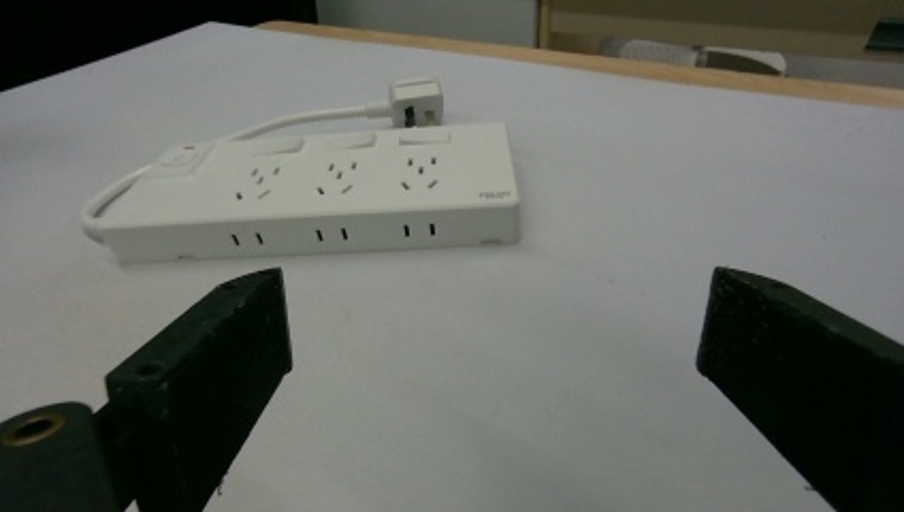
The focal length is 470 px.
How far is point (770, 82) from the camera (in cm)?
40.1
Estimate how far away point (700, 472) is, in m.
0.143
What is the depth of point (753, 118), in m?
0.314
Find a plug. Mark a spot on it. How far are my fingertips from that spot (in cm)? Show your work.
Where the fingertips would meet: pixel (487, 282), depth ≈ 11.2 cm
Plug: pixel (416, 92), depth ≈ 30.6 cm
Ahead = object depth - fingertip depth = 30.6 - 11.2 = 19.4 cm
Right of the fingertips ≈ -3.2 cm
Down from the fingertips ≈ -11.4 cm
Total distance = sqrt(ahead^2 + right^2 + down^2) = sqrt(19.4^2 + (-3.2)^2 + (-11.4)^2) = 22.7 cm
